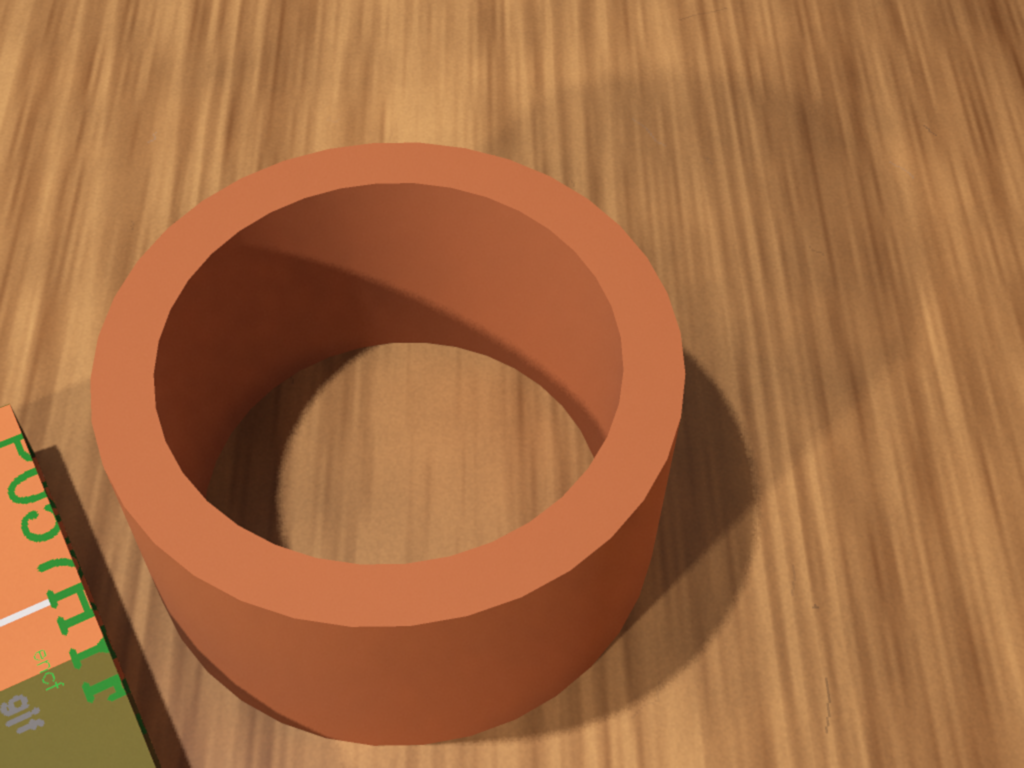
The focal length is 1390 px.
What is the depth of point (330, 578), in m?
0.204
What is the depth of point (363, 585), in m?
0.203
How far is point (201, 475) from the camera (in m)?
0.262
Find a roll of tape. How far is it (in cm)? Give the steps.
Location: (367, 283)
Opposite edges: (289, 159), (529, 711)
Size in pixels = √((529 - 289)² + (711 - 159)²) = 602 px
Actual size ≈ 10.6 cm
Depth = focal length · actual size / size in pixels = 1390 · 10.6 / 602 = 24.5 cm
